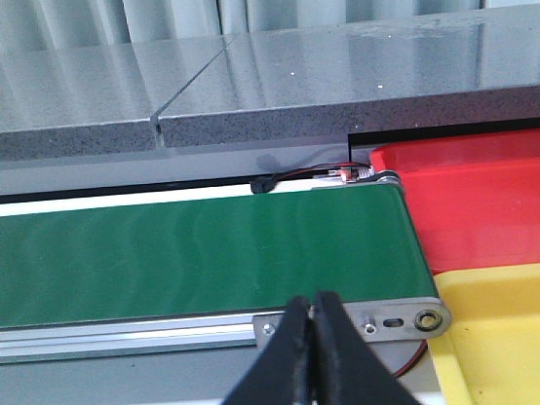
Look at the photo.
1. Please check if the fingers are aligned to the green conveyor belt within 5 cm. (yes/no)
No.
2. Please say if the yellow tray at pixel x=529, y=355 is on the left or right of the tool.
Right.
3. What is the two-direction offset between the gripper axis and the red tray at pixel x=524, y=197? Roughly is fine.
22 cm right, then 10 cm down.
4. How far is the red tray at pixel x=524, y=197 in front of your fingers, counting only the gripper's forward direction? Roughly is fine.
About 38 cm.
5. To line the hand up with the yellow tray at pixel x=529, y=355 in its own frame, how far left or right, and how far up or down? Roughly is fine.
14 cm right, then 14 cm down.
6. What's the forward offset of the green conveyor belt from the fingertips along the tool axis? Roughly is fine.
About 21 cm.
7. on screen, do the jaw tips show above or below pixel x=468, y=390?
Above.
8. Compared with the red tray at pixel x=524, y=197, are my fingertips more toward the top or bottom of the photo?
Bottom.
